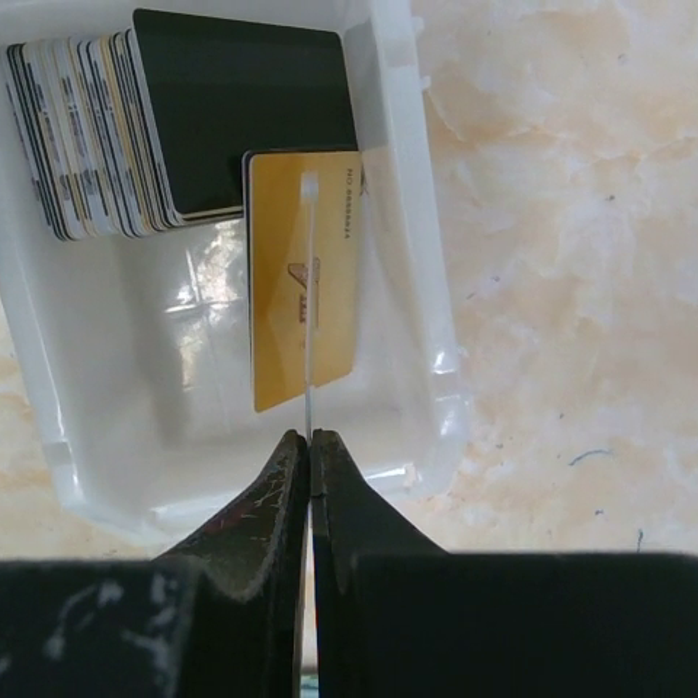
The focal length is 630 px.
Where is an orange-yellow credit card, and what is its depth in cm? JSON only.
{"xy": [301, 185], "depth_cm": 19.8}
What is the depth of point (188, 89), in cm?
17.1
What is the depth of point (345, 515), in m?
0.09
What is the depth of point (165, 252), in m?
0.24
